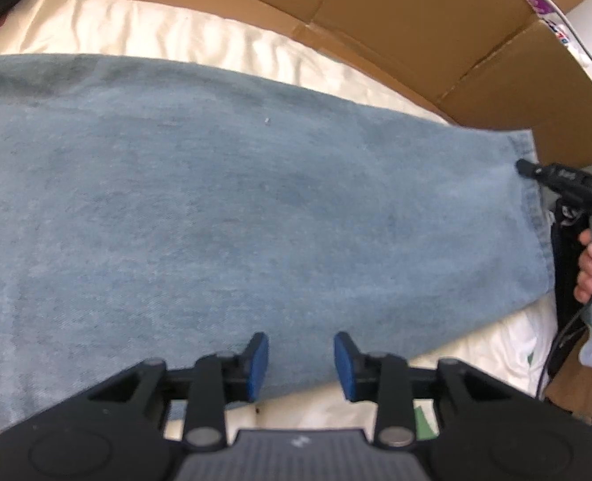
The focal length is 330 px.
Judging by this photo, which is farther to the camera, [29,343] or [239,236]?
[239,236]

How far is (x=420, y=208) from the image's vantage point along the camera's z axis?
11.60 inches

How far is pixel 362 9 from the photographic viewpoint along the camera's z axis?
1.278 ft

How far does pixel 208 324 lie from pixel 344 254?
0.114 metres

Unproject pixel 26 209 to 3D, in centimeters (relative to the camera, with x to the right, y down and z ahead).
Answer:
(-17.1, -2.2, 15.5)

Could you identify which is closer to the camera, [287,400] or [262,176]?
[287,400]

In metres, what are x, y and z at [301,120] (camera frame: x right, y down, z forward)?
(0.005, -0.106, 0.277)

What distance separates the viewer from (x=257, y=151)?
24.4cm

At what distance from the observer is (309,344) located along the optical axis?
206 millimetres

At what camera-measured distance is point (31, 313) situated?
144mm

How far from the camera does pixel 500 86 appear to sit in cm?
39.5

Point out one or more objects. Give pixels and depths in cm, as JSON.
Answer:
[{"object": "cream sheet", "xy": [179, 34], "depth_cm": 27.0}]

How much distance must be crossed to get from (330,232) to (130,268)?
14.5 cm

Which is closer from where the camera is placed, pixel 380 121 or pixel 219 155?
pixel 219 155

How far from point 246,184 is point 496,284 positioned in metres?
0.269

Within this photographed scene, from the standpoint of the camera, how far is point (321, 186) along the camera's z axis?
0.258 metres

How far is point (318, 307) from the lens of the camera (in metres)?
0.219
